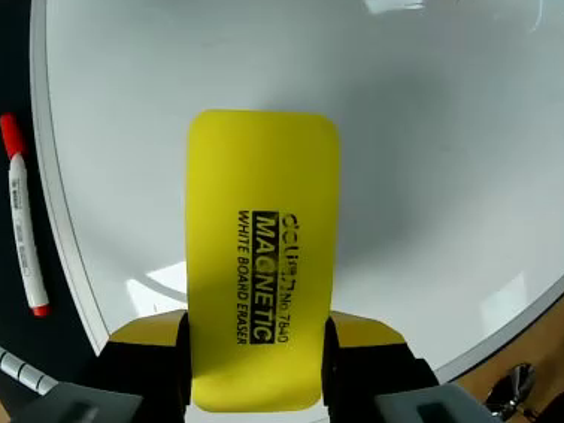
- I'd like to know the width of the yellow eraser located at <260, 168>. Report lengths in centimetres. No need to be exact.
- 4 cm
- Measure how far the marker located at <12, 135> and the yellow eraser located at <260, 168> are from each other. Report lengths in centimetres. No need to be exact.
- 21 cm
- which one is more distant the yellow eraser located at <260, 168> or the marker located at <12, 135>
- The marker
